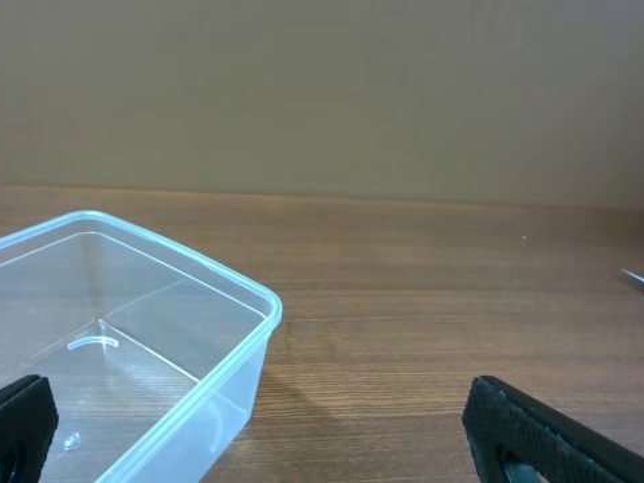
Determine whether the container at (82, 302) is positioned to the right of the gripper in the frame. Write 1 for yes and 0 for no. 0
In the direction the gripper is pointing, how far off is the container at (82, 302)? The container at (82, 302) is 8.8 in ahead.
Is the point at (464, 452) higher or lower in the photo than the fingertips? The point at (464, 452) is lower in the photo.
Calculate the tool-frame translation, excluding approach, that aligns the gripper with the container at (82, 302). The gripper should go 5.8 in left and 4.9 in down.
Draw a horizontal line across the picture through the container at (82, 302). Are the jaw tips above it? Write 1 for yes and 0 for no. 0.
